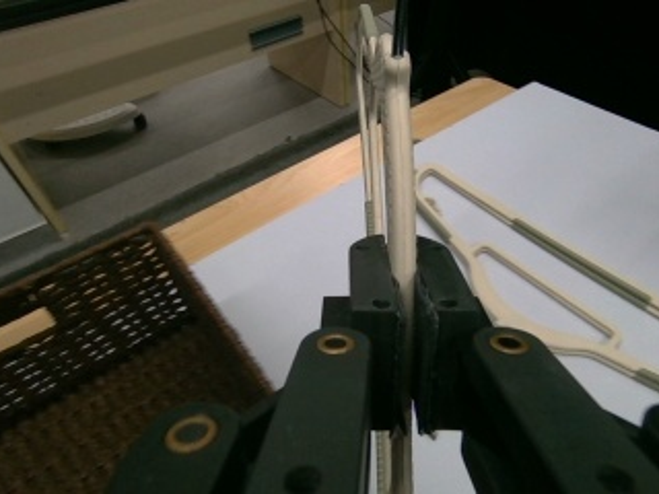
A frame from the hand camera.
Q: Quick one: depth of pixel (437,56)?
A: 58 in
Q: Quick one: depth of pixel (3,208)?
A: 50 in
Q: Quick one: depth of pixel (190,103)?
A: 77 in
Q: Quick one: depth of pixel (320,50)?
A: 70 in
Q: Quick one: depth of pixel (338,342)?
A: 3 in
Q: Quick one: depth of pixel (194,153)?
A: 66 in
